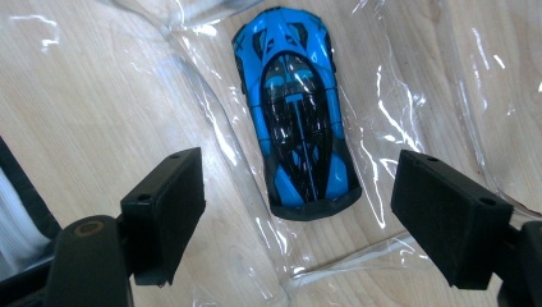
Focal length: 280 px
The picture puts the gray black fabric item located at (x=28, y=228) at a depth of 9.4 inches.
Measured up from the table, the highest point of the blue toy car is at 1.3 inches.
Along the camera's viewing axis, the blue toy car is 7.5 inches out.
